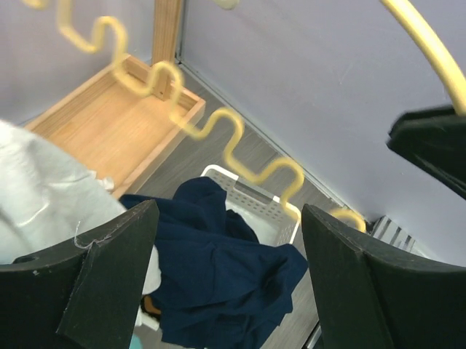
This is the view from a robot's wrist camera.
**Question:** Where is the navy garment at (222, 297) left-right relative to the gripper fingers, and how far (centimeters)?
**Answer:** My estimate is 1.2 centimeters left.

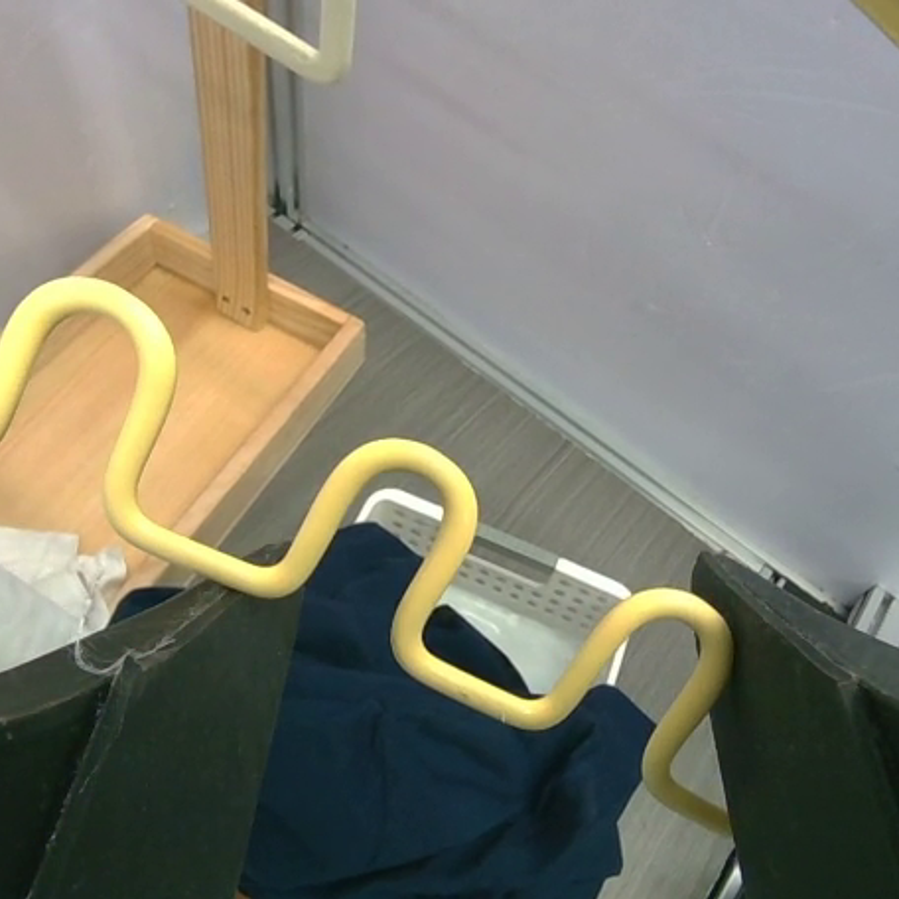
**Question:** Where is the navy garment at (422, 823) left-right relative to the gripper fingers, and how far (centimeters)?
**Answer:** My estimate is 3.8 centimeters left.

